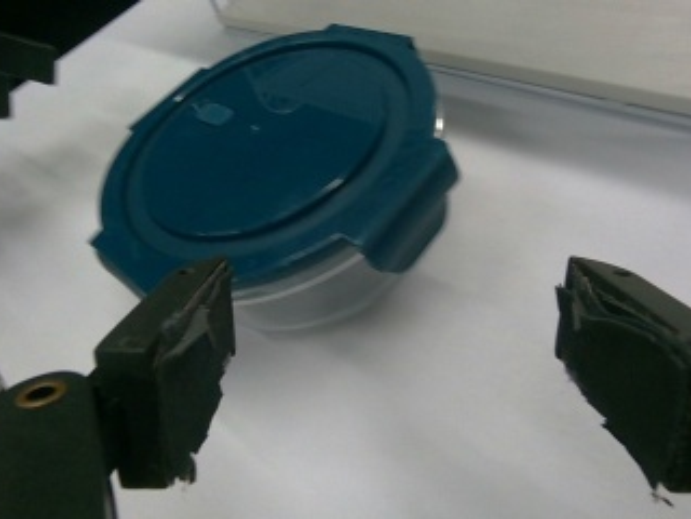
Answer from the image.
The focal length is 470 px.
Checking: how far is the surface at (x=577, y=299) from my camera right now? 9.1 centimetres
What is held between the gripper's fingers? Nothing
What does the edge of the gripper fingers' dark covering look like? Ragged and torn
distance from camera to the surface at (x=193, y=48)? 41.3 centimetres
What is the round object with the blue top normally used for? Storing food
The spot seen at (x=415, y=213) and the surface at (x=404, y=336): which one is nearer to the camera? The spot seen at (x=415, y=213)
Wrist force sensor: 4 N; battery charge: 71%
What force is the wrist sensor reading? The wrist force sensor reads 4 N.
